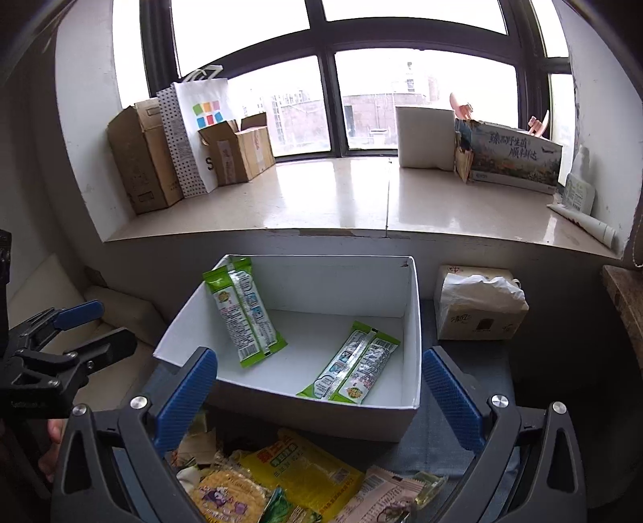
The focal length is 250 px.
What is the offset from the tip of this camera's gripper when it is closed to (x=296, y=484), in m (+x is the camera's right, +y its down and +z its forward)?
(-0.023, 0.181, 0.064)

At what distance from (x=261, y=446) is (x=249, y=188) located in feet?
2.035

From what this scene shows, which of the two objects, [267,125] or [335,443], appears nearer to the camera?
[335,443]

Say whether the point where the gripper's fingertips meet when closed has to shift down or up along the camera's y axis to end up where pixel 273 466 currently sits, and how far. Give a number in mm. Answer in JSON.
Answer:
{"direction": "down", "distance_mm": 168}

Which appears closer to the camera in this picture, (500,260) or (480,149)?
(500,260)

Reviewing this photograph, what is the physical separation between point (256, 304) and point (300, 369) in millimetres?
115

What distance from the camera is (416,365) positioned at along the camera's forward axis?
19.8 centimetres

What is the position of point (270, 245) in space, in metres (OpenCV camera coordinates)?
(-0.084, -0.059, 0.438)

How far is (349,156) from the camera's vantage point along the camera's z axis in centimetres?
79.9

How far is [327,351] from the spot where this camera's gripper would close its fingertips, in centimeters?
23.8

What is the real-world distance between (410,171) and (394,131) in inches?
10.74

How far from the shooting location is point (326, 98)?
688 millimetres

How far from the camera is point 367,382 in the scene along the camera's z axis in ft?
0.963

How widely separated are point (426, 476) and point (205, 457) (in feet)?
0.867

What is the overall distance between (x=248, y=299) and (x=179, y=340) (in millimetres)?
120

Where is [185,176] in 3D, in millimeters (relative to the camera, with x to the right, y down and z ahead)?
(-433, -336, 680)

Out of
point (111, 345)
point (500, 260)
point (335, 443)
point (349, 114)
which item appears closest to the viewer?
point (111, 345)

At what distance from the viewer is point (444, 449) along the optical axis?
21.2 centimetres

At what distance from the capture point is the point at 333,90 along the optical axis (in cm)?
66.3

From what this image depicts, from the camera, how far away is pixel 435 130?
1.689 feet

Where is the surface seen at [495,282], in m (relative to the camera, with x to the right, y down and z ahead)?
(0.241, 0.006, 0.272)

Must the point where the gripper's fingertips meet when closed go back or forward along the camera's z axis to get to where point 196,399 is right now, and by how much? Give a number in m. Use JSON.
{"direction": "back", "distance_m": 0.048}

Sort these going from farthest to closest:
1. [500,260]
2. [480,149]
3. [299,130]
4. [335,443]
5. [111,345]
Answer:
[299,130]
[480,149]
[500,260]
[335,443]
[111,345]

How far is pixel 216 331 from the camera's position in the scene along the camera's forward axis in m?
0.358

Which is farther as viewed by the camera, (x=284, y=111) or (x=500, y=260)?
(x=284, y=111)

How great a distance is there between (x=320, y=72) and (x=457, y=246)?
74.5 centimetres

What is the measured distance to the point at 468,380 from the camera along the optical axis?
73 mm
